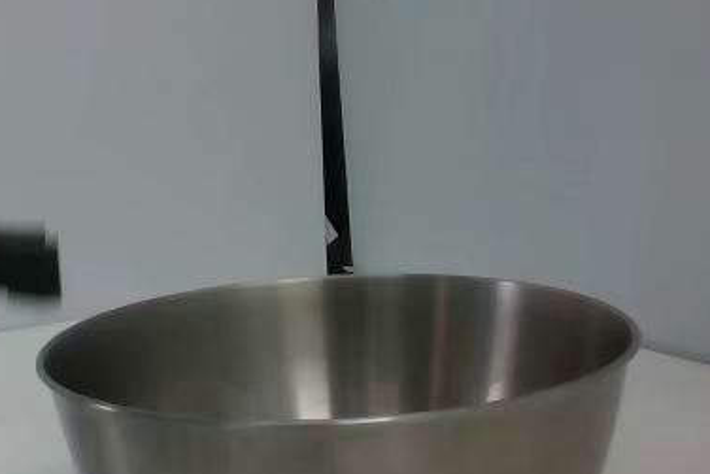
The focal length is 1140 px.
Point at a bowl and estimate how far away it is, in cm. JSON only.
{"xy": [323, 456], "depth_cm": 33.0}
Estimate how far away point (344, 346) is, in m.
0.53
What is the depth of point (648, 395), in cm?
63.1
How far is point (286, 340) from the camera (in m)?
0.53
